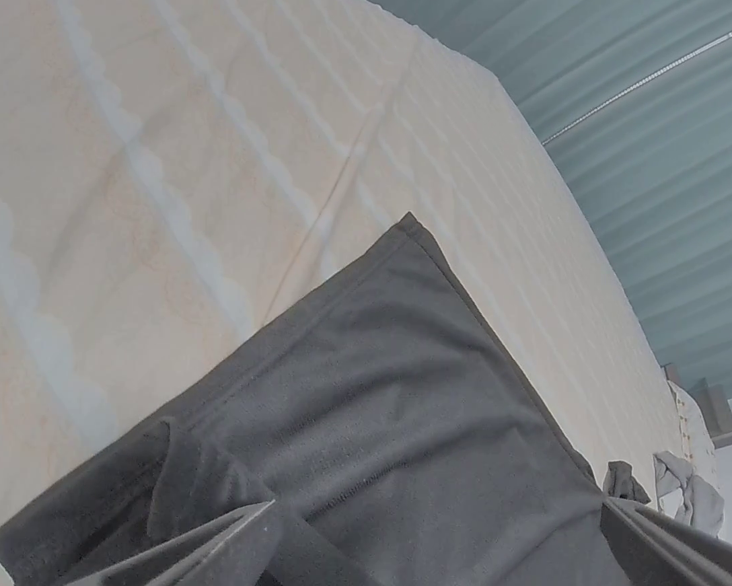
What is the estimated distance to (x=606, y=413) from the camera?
1.404 feet

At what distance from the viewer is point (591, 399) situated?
0.407 meters

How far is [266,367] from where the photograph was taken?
0.155 meters

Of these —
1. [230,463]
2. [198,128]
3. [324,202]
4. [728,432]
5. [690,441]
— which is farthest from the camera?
[728,432]

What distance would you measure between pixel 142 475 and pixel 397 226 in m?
0.224

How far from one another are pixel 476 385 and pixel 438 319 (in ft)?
0.189

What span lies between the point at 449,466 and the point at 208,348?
0.149 m

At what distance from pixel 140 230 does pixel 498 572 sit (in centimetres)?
28.1

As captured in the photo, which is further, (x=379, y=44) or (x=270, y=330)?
(x=379, y=44)

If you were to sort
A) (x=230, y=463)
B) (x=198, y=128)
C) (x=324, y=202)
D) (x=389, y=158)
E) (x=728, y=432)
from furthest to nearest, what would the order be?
(x=728, y=432) > (x=389, y=158) > (x=324, y=202) > (x=198, y=128) > (x=230, y=463)

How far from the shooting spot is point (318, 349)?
6.94 inches

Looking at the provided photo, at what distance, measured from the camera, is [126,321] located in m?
0.132

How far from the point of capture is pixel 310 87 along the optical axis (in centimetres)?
29.7

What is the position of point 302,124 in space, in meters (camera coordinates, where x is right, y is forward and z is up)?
(-0.052, 0.266, 0.131)

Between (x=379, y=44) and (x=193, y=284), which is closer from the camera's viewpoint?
(x=193, y=284)

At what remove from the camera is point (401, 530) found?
0.499 ft

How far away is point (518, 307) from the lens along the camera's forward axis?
36.2 cm

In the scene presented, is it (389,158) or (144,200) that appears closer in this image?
(144,200)

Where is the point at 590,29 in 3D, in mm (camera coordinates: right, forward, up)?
(828, 1050, 1105)

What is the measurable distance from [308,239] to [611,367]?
0.622 m

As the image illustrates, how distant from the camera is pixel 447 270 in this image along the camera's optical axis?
0.923 ft

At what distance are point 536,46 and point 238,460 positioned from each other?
66.96 inches

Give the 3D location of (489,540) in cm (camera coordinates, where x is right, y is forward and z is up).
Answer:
(7.4, 18.1, -16.0)
